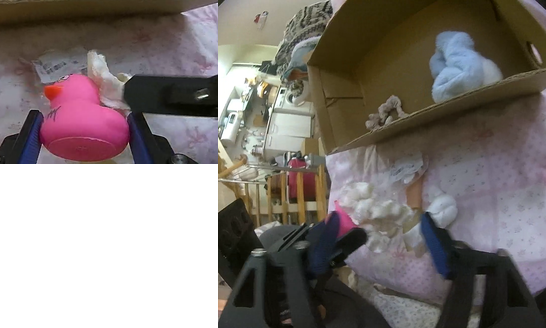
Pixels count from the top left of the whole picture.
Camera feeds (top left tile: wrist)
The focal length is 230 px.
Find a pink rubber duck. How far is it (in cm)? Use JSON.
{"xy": [82, 122], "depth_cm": 9.6}
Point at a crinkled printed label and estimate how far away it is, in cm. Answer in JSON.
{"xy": [59, 64], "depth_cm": 20.3}
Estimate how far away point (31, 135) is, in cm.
9.2
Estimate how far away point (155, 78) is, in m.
0.10
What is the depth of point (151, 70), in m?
0.24
